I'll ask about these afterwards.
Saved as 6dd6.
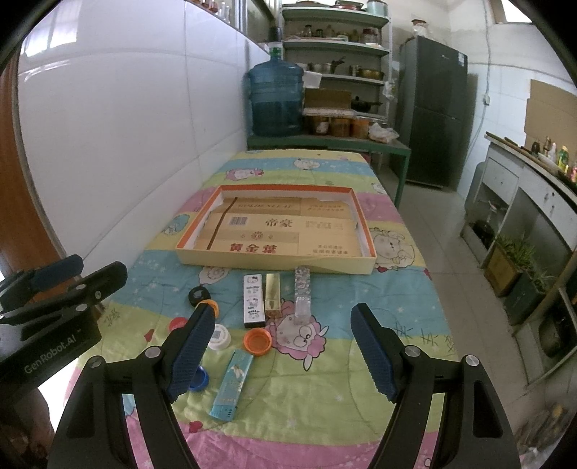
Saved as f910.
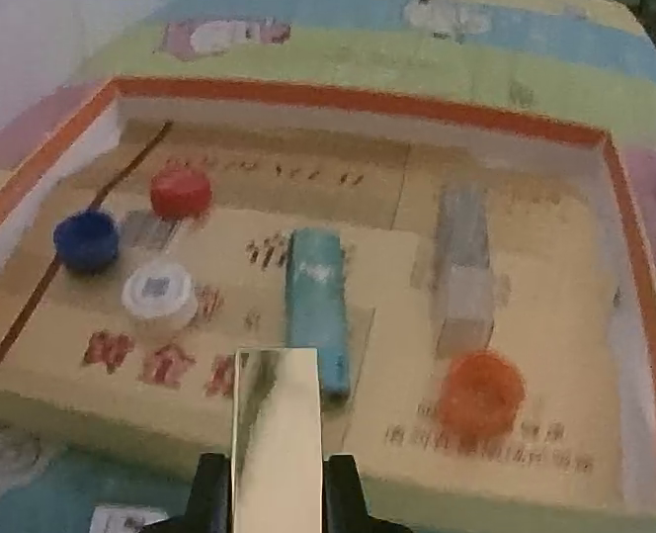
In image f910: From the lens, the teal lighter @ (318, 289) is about twenty-four centimetres away.
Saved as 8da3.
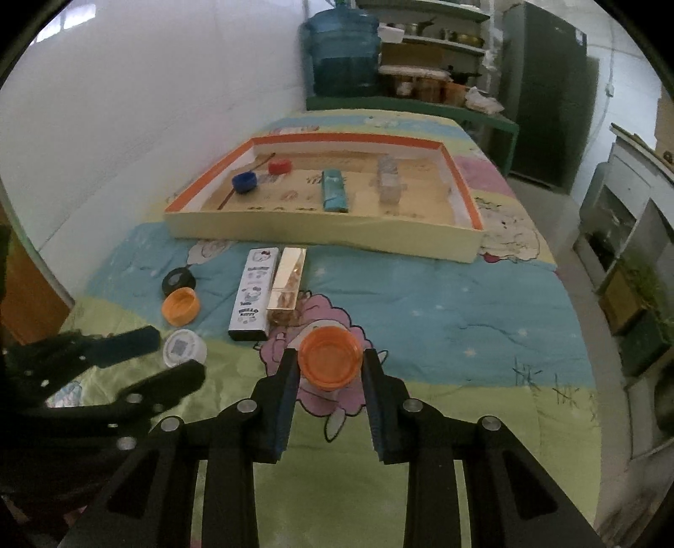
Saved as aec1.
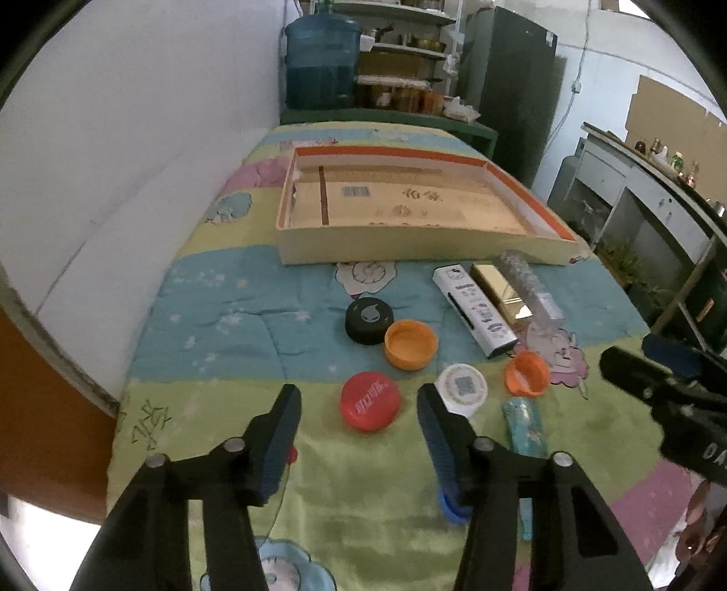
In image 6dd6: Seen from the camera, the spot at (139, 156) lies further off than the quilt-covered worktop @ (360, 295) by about five centimetres.
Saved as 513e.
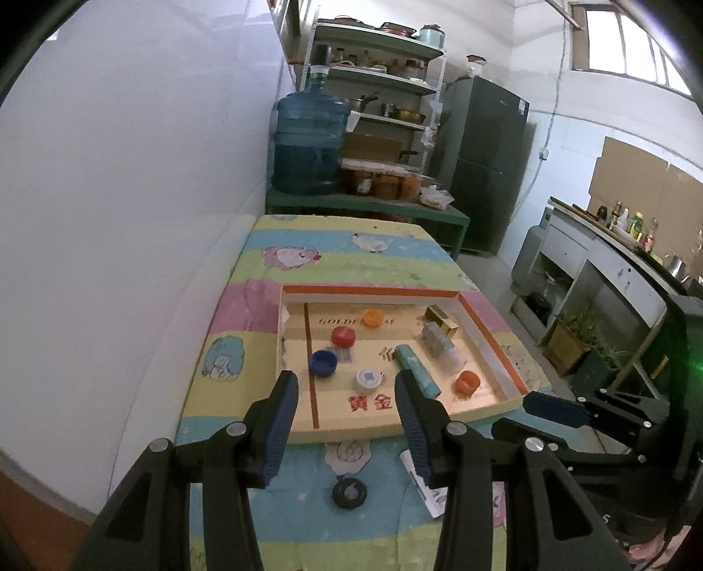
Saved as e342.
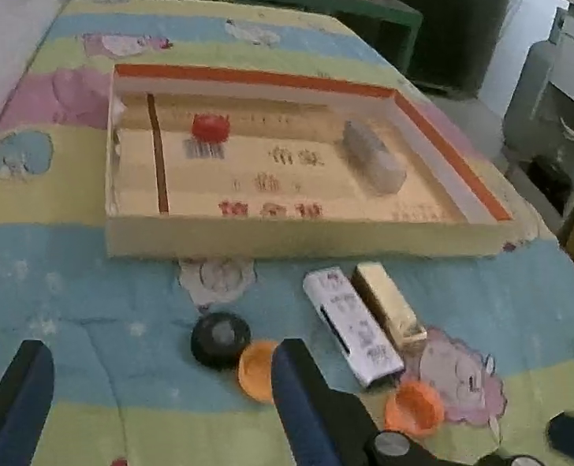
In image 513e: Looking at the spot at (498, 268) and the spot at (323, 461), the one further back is the spot at (498, 268).
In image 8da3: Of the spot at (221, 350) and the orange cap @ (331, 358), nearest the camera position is the orange cap @ (331, 358).
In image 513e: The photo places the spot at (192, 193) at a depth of twenty-five centimetres.
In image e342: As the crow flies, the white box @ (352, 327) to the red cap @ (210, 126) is twenty centimetres.
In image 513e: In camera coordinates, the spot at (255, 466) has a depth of six centimetres.
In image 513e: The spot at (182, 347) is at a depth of twenty-five centimetres.
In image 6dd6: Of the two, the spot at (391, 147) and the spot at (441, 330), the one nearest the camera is the spot at (441, 330).
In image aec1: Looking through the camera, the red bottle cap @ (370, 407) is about thirteen centimetres away.
